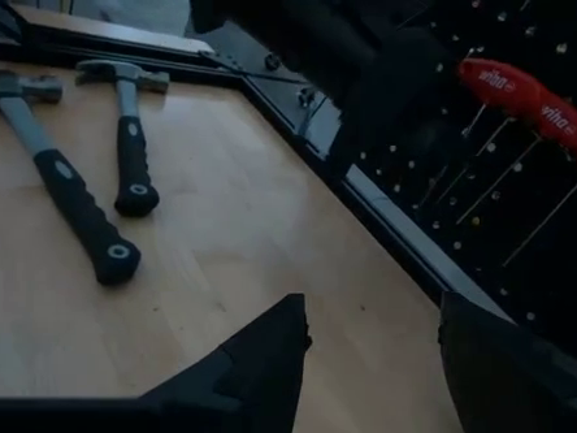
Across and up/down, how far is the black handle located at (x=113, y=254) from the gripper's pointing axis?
Left 160 mm, down 60 mm.
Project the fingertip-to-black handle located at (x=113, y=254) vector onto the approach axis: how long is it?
Roughly 176 mm.
